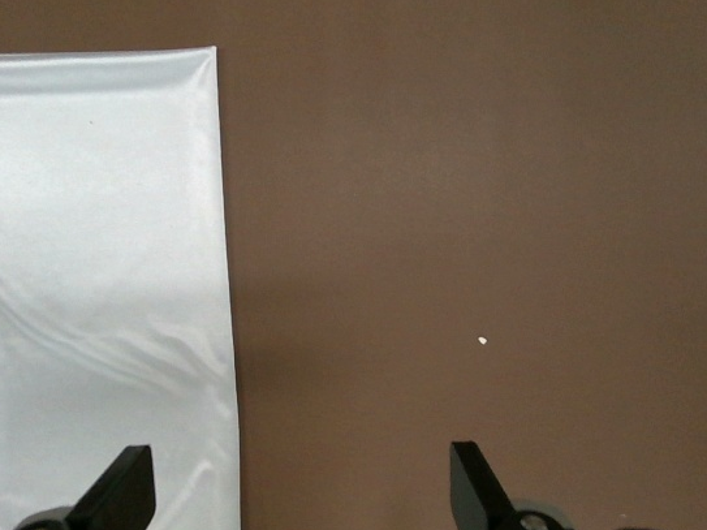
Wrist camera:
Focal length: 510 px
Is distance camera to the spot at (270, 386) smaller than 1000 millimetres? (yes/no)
Yes

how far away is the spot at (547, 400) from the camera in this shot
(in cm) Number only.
62.5

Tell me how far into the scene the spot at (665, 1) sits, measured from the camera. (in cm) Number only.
58.8

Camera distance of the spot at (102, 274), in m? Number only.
0.580

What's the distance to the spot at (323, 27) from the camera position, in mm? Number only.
571

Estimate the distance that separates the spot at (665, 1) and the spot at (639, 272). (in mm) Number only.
314

